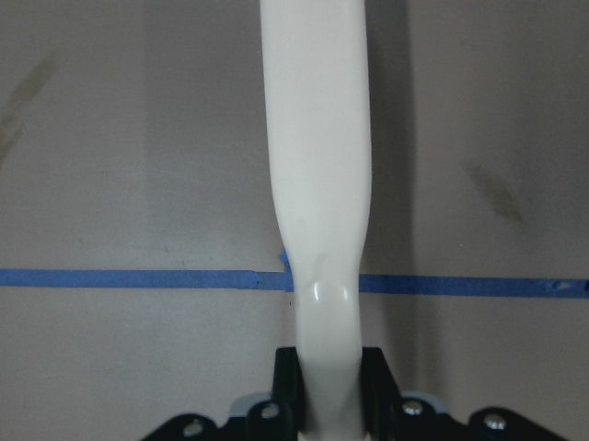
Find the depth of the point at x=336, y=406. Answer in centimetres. 14
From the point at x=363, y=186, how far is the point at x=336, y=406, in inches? 3
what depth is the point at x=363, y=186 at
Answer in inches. 6
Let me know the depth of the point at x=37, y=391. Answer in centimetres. 24
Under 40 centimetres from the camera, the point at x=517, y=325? Yes
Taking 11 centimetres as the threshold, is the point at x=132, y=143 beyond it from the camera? Yes
